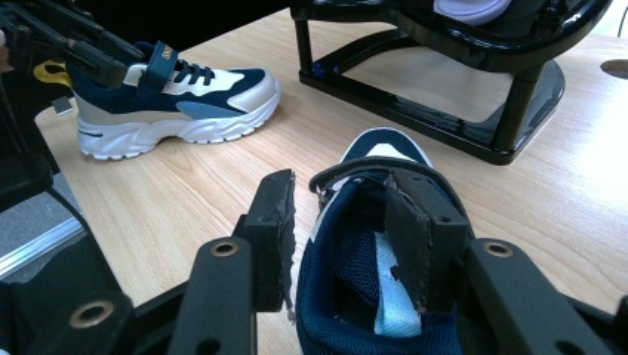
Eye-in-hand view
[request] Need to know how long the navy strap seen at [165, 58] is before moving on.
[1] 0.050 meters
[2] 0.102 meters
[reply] [1] 0.050 meters
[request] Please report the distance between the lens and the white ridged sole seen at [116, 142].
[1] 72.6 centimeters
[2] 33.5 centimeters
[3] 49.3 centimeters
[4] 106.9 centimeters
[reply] [2] 33.5 centimeters
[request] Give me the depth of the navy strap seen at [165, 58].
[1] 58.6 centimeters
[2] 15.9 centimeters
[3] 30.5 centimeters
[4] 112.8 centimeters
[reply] [3] 30.5 centimeters
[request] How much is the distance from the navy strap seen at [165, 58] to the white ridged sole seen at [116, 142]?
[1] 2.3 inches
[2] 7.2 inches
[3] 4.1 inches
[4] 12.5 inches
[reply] [3] 4.1 inches
